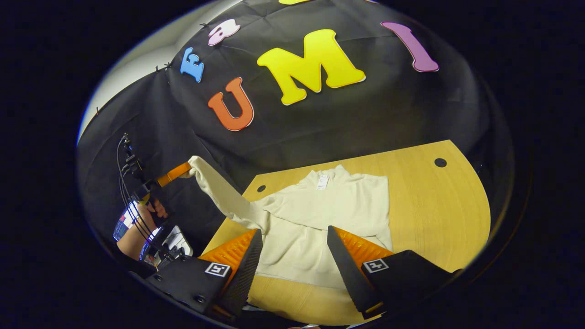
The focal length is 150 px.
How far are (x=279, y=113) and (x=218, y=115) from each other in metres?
0.387

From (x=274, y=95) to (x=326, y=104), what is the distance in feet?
0.743

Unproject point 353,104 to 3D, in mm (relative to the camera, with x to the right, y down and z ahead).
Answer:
(226, -276, 485)

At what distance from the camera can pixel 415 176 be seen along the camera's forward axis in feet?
1.274

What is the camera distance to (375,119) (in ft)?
1.609

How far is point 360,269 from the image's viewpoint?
0.219ft

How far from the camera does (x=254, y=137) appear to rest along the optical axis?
764 millimetres

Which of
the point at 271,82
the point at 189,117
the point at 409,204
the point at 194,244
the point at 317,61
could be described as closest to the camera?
the point at 409,204

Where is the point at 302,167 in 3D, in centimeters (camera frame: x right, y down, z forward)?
(4.7, -0.3, 79.4)

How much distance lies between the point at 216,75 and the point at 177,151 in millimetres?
611

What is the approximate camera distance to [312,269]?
0.297 metres

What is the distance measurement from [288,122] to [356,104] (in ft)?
1.022

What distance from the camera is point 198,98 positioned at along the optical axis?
0.658 meters

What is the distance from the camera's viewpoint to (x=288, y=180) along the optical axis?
753 millimetres

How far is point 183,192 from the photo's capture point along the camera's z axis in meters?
0.852

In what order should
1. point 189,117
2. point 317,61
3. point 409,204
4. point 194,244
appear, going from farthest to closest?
point 194,244 > point 189,117 > point 317,61 > point 409,204

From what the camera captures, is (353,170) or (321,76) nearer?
(321,76)

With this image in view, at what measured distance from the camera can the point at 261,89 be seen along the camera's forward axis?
559mm

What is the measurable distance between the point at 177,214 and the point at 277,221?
3.267 ft

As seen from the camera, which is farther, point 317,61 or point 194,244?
point 194,244

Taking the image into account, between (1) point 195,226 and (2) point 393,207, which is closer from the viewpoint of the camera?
(2) point 393,207

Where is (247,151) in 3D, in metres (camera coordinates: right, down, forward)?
(-0.279, -0.116, 0.856)

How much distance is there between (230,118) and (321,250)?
80.0 cm
